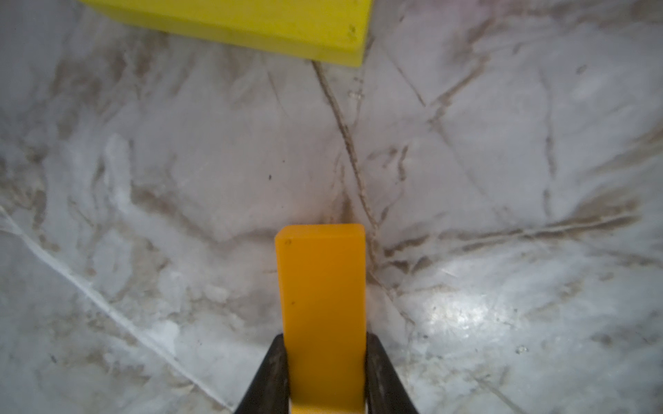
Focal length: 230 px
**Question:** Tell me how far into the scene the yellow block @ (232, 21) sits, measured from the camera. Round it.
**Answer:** Somewhere near 7 centimetres.

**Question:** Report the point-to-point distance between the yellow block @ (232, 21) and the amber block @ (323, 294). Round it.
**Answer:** Roughly 8 centimetres.

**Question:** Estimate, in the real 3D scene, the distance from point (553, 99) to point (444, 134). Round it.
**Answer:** Somewhere around 3 centimetres.

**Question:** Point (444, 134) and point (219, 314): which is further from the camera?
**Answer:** Point (219, 314) is further.

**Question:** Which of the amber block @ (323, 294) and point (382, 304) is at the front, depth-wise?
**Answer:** Going with the amber block @ (323, 294).

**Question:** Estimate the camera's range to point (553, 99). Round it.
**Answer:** Roughly 7 centimetres from the viewpoint.

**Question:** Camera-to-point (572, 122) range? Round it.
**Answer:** The depth is 7 centimetres.

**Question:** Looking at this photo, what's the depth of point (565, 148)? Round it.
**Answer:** It's 8 centimetres away.

